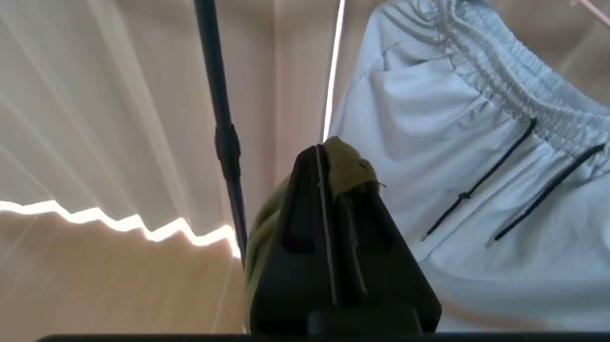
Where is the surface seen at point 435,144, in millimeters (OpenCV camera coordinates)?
(165, -34, 400)

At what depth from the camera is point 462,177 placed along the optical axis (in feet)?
1.263

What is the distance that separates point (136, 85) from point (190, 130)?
0.161 m

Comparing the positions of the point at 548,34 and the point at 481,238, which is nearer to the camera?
the point at 481,238

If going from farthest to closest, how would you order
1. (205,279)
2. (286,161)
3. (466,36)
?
(205,279) → (286,161) → (466,36)

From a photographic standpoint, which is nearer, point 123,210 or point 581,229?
point 581,229

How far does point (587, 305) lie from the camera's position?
0.385 metres

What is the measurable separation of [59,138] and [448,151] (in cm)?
103.4

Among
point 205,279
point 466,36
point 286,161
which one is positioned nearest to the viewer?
point 466,36

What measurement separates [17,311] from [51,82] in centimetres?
87.5

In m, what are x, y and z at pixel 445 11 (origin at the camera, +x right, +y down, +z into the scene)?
(0.141, -0.162, 0.316)

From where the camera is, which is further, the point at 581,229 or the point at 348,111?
the point at 348,111

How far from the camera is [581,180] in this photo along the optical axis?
34.0 cm

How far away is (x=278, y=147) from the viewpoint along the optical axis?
82.3 centimetres

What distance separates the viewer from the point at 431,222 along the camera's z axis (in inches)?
18.24

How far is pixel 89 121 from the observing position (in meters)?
0.832

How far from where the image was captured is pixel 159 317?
1.071m

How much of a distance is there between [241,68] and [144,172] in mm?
561

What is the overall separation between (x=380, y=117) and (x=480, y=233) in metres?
0.197

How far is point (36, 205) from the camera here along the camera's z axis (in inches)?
49.32

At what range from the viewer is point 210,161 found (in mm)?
909

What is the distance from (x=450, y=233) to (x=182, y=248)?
1.064 meters

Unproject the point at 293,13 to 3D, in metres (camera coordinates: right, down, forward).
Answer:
(-0.022, -0.283, 0.560)
